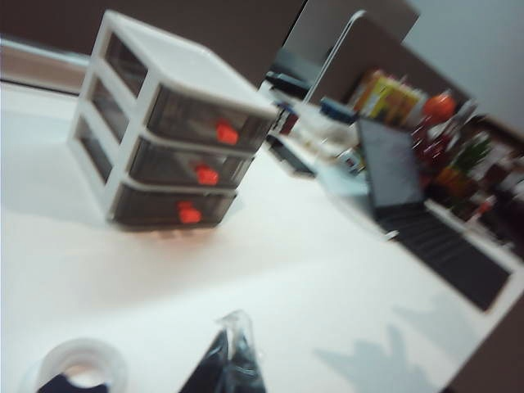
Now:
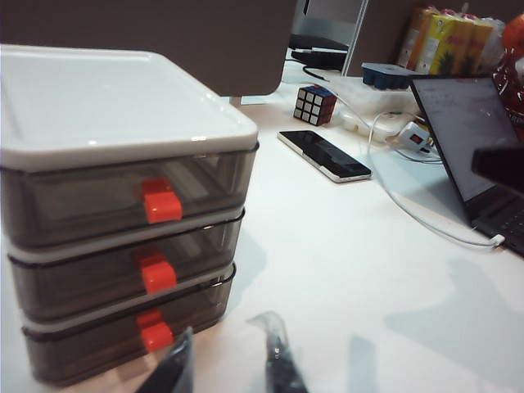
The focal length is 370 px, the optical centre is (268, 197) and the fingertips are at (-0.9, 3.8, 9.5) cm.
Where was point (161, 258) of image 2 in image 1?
[209, 167]
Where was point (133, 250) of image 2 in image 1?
[193, 158]
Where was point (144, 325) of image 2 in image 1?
[183, 207]
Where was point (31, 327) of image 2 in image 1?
[128, 183]
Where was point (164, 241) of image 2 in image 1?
[212, 158]
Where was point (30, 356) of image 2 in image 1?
[115, 204]
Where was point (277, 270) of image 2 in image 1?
[251, 212]
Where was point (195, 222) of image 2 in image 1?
[231, 152]
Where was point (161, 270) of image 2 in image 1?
[209, 173]
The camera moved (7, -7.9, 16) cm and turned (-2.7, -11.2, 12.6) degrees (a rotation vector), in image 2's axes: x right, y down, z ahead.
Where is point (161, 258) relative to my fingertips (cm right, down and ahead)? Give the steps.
In image 1: (209, 167)
Lens distortion: small
Corrected for the turn = (209, 167) rotated by (2.7, 11.2, -12.6) degrees = (274, 156)
Disparity in x = 274 - 161 = 113 px
Pixels from centre = 274 - 268 = 6 px
Depth = (focal length * move right - pixels from centre * move ahead) / disparity = (370 * 7 - 6 * 16) / 113 = (2590 - 96) / 113 = 2494 / 113 = 22.1 cm
Right of the camera = (x - centre x) * depth / focal length = (161 - 268) * 22.1 / 370 = -6.4 cm
Down from the camera = (y - centre y) * depth / focal length = (258 - 197) * 22.1 / 370 = 3.6 cm
From the fingertips = (right, down, depth) - fingertips = (-6.4, 3.6, 22.1) - (-0.9, 3.8, 9.5) = (-5.5, -0.2, 12.6) cm
Between the fingers? no
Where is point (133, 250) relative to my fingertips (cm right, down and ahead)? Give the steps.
In image 1: (193, 158)
Lens distortion: small
Corrected for the turn = (193, 158) rotated by (2.7, 11.2, -12.6) degrees = (257, 151)
Disparity in x = 257 - 133 = 124 px
Pixels from centre = 257 - 268 = -11 px
Depth = (focal length * move right - pixels from centre * move ahead) / disparity = (370 * 7 - (-11) * 16) / 124 = (2590 - (-176)) / 124 = 2766 / 124 = 22.3 cm
Right of the camera = (x - centre x) * depth / focal length = (133 - 268) * 22.3 / 370 = -8.1 cm
Down from the camera = (y - centre y) * depth / focal length = (250 - 197) * 22.3 / 370 = 3.2 cm
From the fingertips = (right, down, depth) - fingertips = (-8.1, 3.2, 22.3) - (-0.9, 3.8, 9.5) = (-7.2, -0.6, 12.8) cm
Between the fingers? no
